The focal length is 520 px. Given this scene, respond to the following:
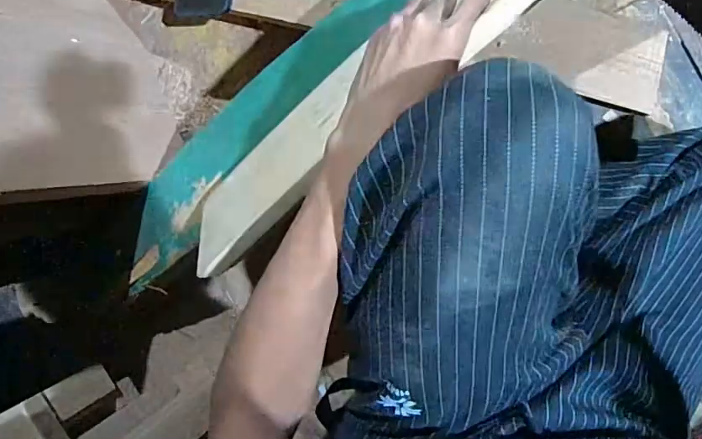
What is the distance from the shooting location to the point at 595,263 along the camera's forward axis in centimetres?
47.5

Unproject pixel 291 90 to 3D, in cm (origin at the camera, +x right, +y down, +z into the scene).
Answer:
(-6.1, -12.3, 49.6)

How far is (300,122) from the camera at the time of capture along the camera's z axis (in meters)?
0.468

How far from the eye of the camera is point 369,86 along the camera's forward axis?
1.102 ft

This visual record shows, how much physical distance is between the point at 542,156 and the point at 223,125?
0.392 metres

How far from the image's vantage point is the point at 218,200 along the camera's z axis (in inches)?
20.02

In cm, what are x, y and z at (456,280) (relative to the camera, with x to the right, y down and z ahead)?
(5.7, 3.4, 28.2)

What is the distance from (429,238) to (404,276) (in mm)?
36

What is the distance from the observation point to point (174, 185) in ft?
1.885

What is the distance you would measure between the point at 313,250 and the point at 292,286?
0.093 feet

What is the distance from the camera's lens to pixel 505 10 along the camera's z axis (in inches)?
12.84

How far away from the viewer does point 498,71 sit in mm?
263

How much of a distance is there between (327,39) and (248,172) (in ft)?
0.484

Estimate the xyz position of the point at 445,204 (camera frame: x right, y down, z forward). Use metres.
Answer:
(0.049, -0.008, 0.263)

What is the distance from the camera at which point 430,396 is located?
1.167ft

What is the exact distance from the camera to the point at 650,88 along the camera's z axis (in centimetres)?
46.4

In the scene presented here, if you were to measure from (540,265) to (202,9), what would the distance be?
19.63 inches
